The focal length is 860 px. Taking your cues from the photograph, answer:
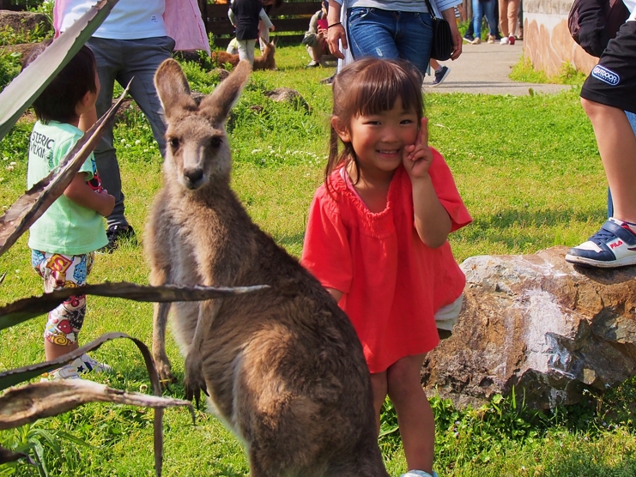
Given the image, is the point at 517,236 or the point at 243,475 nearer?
the point at 243,475

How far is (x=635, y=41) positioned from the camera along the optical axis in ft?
12.6

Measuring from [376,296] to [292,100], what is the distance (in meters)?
6.75

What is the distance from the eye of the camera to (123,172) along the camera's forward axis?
24.9 ft

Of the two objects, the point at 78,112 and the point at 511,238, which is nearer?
the point at 78,112

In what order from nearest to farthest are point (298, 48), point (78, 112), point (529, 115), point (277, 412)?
point (277, 412), point (78, 112), point (529, 115), point (298, 48)

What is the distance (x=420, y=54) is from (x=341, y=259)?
254cm

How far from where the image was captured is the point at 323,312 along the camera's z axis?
294 cm

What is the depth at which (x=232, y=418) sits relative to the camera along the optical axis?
2859mm

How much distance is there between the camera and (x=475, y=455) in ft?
11.8

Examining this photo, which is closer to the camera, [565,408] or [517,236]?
[565,408]

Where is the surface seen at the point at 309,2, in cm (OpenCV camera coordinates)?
(-22, -604, 2203)

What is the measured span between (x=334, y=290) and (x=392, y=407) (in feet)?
2.68

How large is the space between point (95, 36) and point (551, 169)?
4.57 m

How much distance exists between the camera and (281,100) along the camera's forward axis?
9.72 meters

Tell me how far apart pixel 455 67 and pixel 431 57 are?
10.6 meters

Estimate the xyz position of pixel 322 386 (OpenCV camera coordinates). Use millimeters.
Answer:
(14, 469, 2720)

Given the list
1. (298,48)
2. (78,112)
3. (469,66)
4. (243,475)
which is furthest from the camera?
(298,48)

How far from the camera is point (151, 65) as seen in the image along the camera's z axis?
5.56 metres

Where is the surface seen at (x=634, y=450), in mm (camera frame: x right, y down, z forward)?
(1318, 884, 3553)

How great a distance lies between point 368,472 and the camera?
2741 millimetres

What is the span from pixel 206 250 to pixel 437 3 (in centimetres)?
305

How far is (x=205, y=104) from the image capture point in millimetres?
3351
